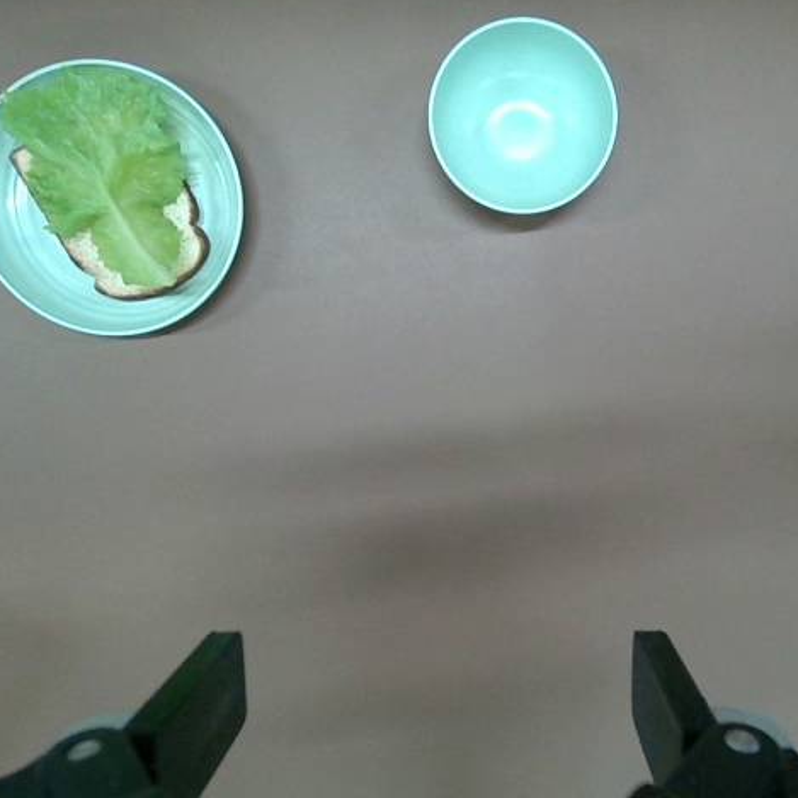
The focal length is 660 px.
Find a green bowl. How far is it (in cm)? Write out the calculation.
Position in the image: (523, 99)
Edges: (455, 183), (590, 48)
Size in the image = √((590 - 455)² + (183 - 48)²) = 191 px
Actual size ≈ 13.4 cm
Distance = focal length · actual size / size in the image = 660 · 13.4 / 191 = 46.3 cm
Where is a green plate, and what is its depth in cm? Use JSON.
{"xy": [24, 254], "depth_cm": 49.9}
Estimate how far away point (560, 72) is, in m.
0.488
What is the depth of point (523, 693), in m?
0.586
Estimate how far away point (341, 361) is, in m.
0.537
